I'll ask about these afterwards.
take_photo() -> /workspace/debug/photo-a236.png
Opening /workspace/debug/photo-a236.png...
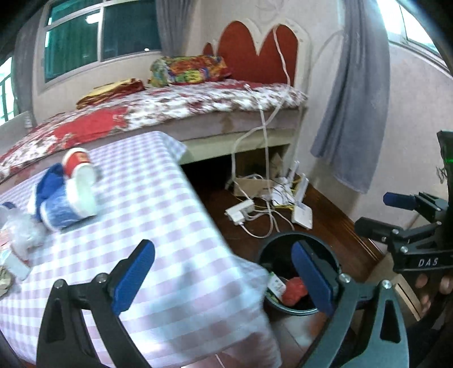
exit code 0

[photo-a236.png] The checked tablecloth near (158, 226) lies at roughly 206 mm from the camera.
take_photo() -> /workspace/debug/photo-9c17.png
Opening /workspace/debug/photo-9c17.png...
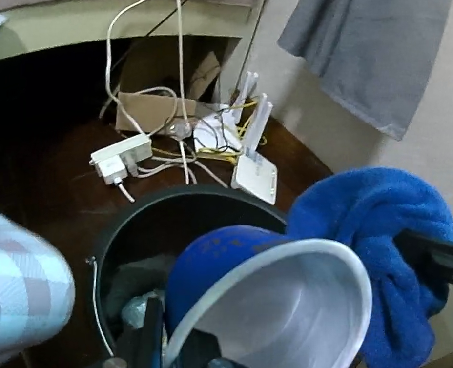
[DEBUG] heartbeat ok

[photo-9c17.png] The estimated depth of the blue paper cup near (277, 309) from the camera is 134 mm.
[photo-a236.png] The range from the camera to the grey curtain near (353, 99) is 392 mm.
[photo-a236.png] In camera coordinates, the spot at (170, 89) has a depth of 864 mm.
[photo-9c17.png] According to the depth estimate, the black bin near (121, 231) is 263 mm from the camera.
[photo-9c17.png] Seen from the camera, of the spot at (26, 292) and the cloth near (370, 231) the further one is the cloth near (370, 231).
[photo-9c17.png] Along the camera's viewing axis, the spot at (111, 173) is 572 mm out.
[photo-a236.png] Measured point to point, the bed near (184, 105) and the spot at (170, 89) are 505 mm apart.
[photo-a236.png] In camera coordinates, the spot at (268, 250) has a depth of 448 mm.
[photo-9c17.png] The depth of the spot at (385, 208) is 135 mm.
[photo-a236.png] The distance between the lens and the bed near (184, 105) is 516 mm.
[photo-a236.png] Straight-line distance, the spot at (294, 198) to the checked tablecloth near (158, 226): 811 mm.
